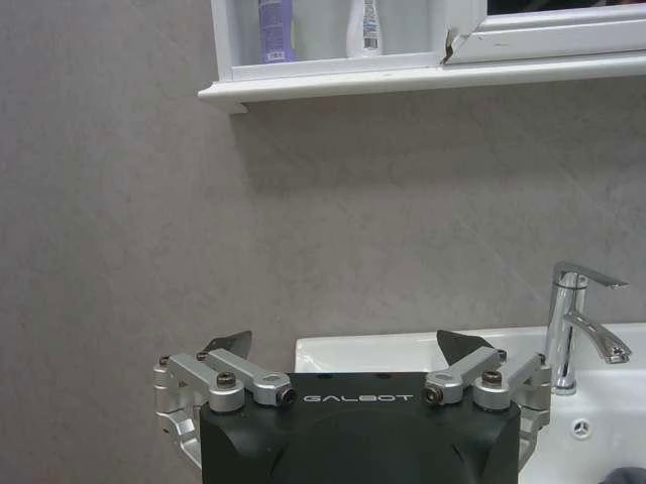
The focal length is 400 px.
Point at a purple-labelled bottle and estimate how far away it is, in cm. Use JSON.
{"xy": [277, 19], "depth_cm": 50.7}
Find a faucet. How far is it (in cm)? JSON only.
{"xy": [570, 277], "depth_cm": 53.8}
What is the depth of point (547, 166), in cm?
59.9
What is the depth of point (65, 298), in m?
0.672
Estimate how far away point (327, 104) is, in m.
0.592
